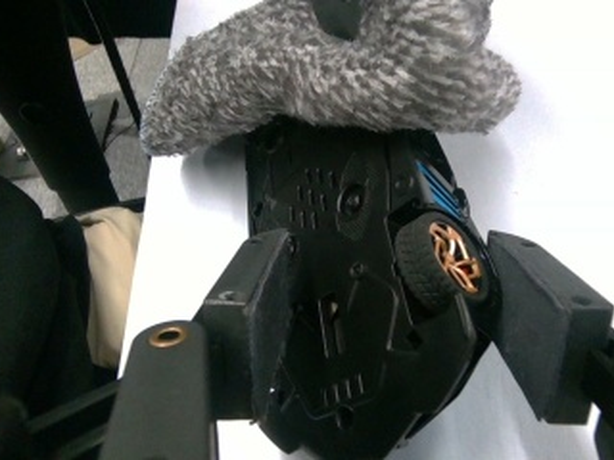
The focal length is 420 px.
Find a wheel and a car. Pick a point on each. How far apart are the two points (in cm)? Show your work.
Wheel: pixel (438, 261), depth ≈ 7.3 cm
Car: pixel (361, 296), depth ≈ 8.1 cm
Gap in the image plane ≈ 1.5 cm
Depth gap = 8.1 - 7.3 = 0.8 cm
Distance = sqrt(gap in the image plane^2 + depth gap^2) = sqrt(1.5^2 + 0.8^2) = 1.7 cm
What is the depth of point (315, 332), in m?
0.09
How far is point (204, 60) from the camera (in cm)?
12.2
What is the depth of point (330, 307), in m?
0.09
